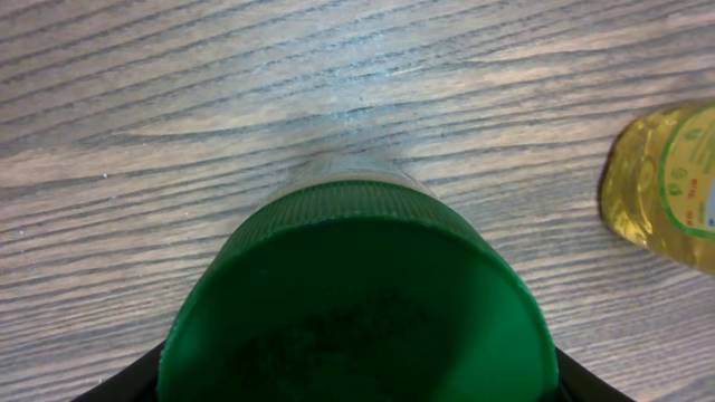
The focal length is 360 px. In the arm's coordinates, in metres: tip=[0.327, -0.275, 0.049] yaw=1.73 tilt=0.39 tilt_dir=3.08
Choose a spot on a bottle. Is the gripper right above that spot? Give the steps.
Bottle: at (659, 176)
Going straight down, the gripper lands at: (344, 272)
Error right in the image ≈ 0.112 m
Error up in the image ≈ 0.041 m
Image right, in the arm's axes = (cos(yaw), sin(yaw)) = (cos(1.73), sin(1.73)) = (-0.159, 0.987)
Image up, in the arm's axes = (-sin(yaw), cos(yaw)) = (-0.987, -0.159)
Move = error right * image right + error up * image up = 0.112 * (-0.159, 0.987) + 0.041 * (-0.987, -0.159) = (-0.058, 0.104) m
New position = tip + move = (0.327, -0.275) + (-0.058, 0.104) = (0.269, -0.171) m
Length of the move = sqrt((-0.058)^2 + 0.104^2) = 0.119 m
Lined up (within 0.02 m)? 0.119 >= 0.02, so no
